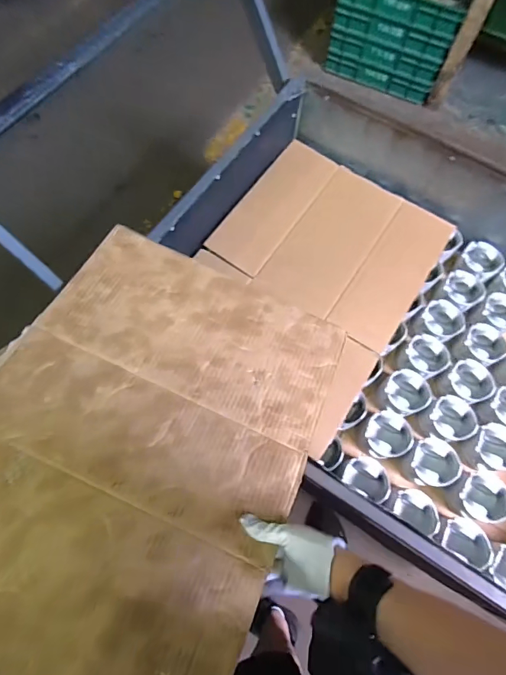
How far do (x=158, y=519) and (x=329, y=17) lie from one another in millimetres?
2256

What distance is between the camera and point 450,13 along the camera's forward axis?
147.1cm

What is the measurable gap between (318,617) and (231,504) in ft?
0.566

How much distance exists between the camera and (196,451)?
58.1 centimetres

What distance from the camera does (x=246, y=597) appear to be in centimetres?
50.4

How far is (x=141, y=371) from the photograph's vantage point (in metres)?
0.632

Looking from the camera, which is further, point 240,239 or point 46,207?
point 46,207

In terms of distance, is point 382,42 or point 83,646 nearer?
point 83,646

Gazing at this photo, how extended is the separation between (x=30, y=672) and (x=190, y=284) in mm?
558

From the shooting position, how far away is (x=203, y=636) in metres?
0.477

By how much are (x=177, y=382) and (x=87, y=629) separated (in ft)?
1.068

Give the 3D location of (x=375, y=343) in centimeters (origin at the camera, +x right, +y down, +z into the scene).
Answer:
(27.2, 1.2, 87.9)

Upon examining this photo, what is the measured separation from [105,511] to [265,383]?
0.975 feet

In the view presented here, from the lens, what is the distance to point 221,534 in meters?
0.534

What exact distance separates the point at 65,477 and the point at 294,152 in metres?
0.921

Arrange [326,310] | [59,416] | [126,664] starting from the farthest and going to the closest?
[326,310] → [59,416] → [126,664]

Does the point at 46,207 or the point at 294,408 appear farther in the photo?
the point at 46,207

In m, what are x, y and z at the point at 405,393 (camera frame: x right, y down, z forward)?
(0.341, 0.124, 0.885)

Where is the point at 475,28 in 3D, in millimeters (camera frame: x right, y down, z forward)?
(824, -1144, 1470)

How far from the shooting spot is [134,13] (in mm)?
699

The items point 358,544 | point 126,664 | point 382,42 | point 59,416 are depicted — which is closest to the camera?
point 126,664

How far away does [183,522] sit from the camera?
20.86 inches

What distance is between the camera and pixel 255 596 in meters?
0.507
